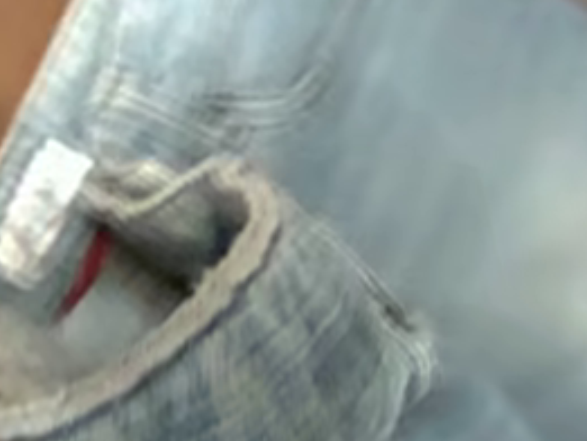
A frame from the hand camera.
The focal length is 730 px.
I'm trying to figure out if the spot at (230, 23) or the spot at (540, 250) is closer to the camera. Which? the spot at (230, 23)
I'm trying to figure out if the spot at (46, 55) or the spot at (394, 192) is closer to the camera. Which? the spot at (46, 55)
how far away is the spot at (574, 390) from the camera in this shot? roughly 13.2 in
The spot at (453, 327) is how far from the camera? roughly 12.3 in
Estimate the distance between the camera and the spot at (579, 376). roughly 13.3 in
